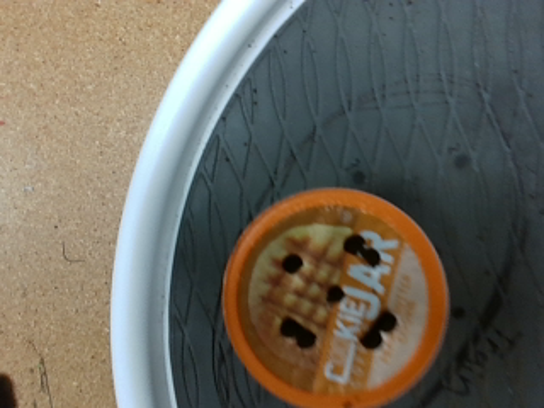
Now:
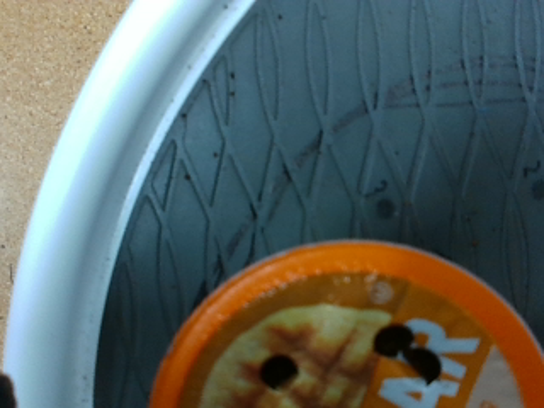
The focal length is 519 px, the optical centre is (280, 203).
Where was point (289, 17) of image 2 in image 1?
[291, 52]
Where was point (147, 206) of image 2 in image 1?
[201, 180]
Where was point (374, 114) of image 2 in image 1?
[349, 114]
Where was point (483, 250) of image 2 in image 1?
[423, 202]
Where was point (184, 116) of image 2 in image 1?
[224, 119]
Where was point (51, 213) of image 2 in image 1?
[143, 185]
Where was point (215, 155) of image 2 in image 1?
[245, 144]
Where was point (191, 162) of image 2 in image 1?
[229, 149]
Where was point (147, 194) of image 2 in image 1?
[201, 172]
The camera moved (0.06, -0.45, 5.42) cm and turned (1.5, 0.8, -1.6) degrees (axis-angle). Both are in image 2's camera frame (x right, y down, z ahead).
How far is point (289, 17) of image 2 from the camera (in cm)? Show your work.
Match in image 1: (291, 52)
Lens distortion: small
Corrected for the turn = (291, 52) rotated by (-1.5, -0.8, 1.6) degrees = (288, 67)
Parallax in y = 67 - 17 = 50 px
Pixels from centre = 67 - 203 = -136 px
Depth = (focal length * move down - pixels from centre * move ahead) / parallax = (519 * (-0.45) - (-136) * 5.42) / 50 = (-233.55 - (-737.12)) / 50 = 503.57 / 50 = 10.1 cm
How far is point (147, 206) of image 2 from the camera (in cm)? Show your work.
Match in image 1: (201, 180)
Lens distortion: small
Corrected for the turn = (201, 180) rotated by (-1.5, -0.8, 1.6) degrees = (194, 191)
Parallax in x = 194 - 147 = 47 px
Pixels from centre = 194 - 280 = -86 px
Depth = (focal length * move right - pixels from centre * move ahead) / parallax = (519 * 0.06 - (-86) * 5.42) / 47 = (31.14 - (-466.12)) / 47 = 497.26 / 47 = 10.6 cm
